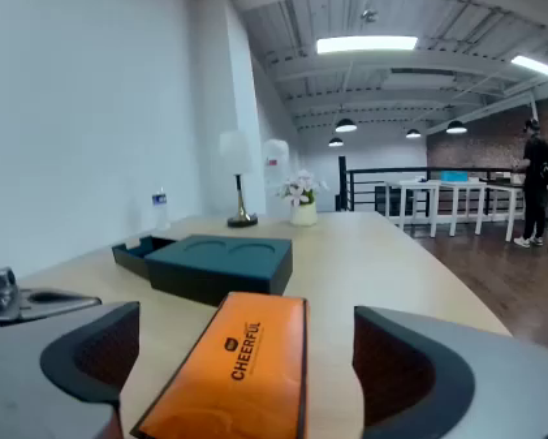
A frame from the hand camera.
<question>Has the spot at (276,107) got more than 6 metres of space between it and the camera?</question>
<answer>no</answer>
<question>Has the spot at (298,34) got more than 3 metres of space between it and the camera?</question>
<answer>no</answer>
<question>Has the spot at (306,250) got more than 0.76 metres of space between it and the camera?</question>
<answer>no</answer>
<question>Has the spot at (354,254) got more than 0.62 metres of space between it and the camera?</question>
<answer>no</answer>
